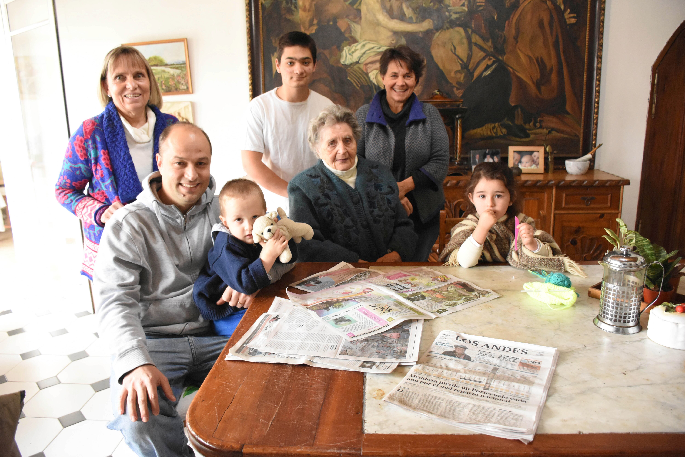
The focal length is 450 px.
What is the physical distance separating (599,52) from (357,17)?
2.08 m

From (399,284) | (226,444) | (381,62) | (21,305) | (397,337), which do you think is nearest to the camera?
(226,444)

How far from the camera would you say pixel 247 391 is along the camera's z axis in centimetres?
96

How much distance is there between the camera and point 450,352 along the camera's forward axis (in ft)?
3.58

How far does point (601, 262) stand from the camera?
1.40m

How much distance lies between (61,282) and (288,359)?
12.2 feet

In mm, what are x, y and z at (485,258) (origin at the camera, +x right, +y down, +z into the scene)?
(607, 126, 1903)

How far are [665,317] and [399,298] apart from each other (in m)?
0.69

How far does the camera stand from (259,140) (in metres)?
2.59

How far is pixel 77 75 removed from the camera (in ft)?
14.0

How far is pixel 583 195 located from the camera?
3.68 m

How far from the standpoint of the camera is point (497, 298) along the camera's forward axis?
1.43 m

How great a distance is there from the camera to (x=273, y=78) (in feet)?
13.4

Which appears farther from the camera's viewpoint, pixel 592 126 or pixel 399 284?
pixel 592 126

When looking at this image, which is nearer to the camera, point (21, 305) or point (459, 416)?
point (459, 416)

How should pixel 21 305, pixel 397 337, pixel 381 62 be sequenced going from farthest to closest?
pixel 21 305
pixel 381 62
pixel 397 337

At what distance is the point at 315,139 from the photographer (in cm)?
213

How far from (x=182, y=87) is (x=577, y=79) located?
11.5 ft

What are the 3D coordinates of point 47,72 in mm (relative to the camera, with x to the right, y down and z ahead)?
(-2275, -1205, 3461)

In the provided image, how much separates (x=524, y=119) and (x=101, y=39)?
395 cm

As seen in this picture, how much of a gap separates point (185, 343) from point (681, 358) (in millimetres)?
1437

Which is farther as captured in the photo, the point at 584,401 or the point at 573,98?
the point at 573,98

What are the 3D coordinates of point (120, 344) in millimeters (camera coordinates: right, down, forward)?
(-650, 338, 1312)
